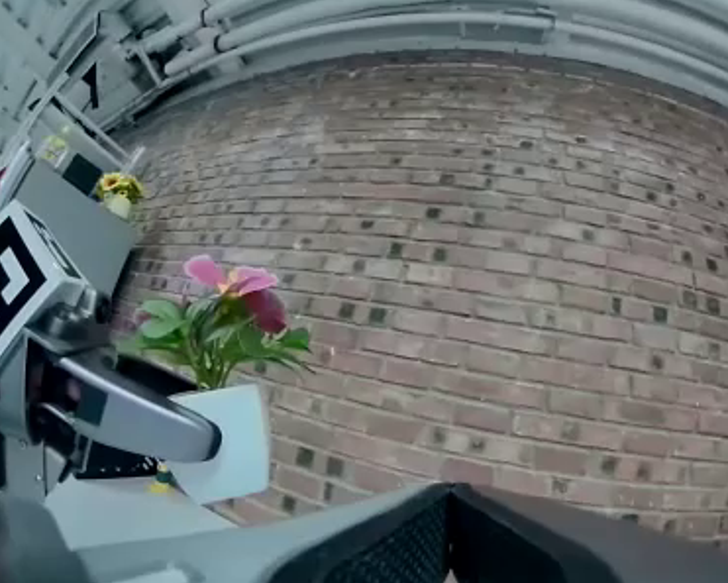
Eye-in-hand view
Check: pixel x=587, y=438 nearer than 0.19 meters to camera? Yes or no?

No

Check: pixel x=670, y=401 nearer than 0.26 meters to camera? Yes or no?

No

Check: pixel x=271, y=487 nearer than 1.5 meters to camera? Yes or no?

Yes

